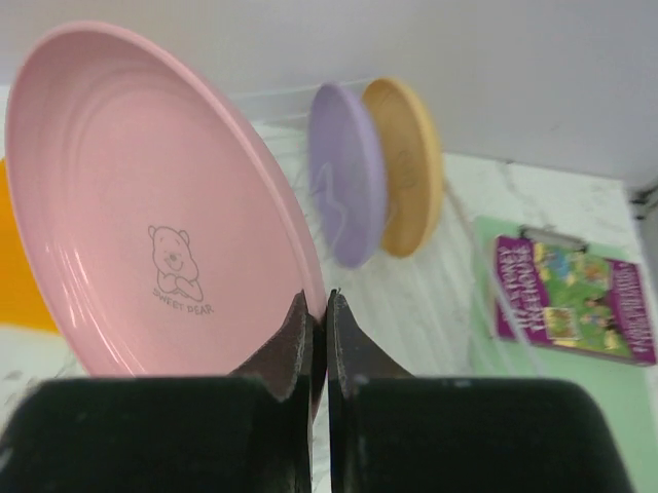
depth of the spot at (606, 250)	55.8 cm
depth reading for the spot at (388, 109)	39.7 cm
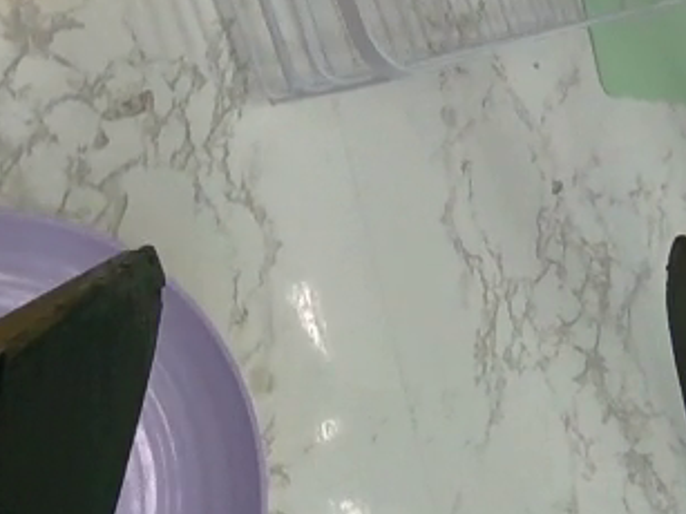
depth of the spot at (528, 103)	54.9 cm
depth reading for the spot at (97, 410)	12.5 cm
